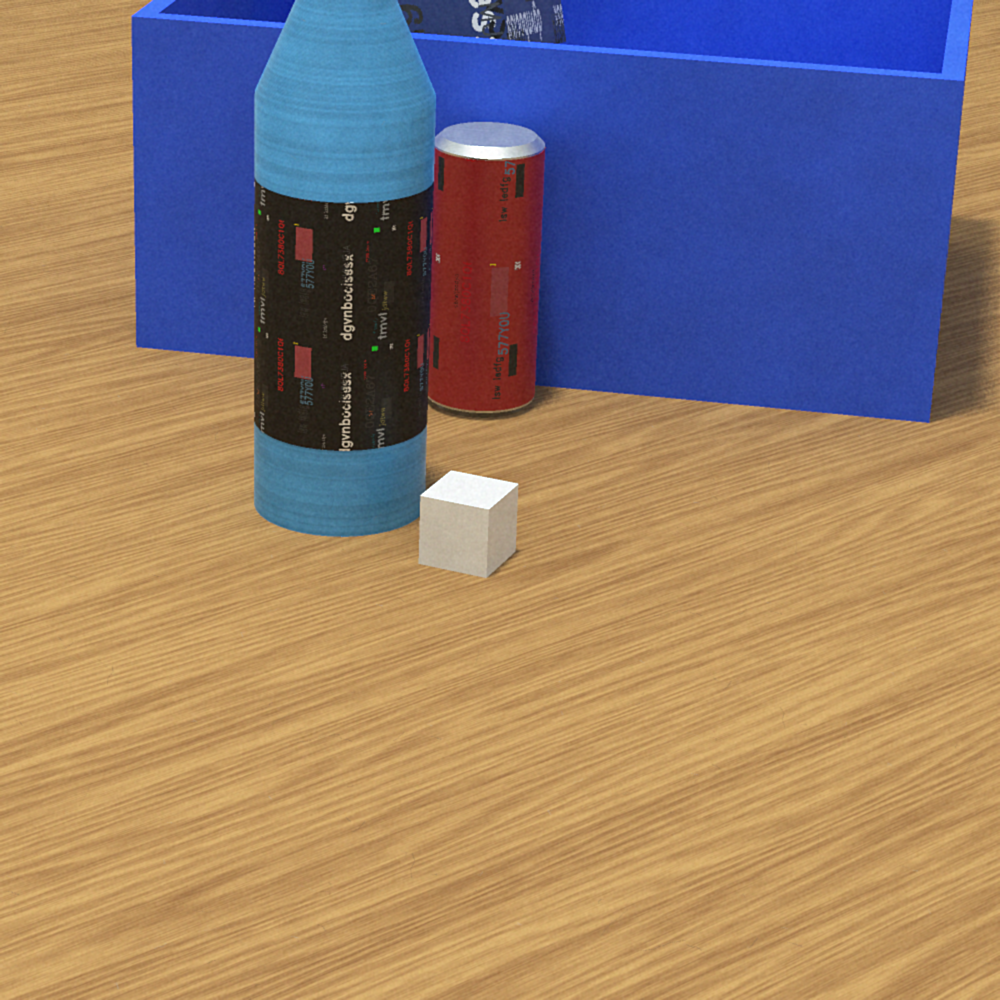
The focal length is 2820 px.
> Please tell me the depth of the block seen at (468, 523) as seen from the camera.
1.18m
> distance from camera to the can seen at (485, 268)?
1.32m
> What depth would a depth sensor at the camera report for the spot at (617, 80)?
1.34m
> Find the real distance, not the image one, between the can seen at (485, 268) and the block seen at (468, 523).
0.19m
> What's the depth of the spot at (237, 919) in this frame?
0.93m
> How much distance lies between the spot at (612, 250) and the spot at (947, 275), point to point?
0.30m
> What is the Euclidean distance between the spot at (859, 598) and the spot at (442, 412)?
0.27m
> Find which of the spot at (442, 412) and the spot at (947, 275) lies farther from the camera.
the spot at (947, 275)
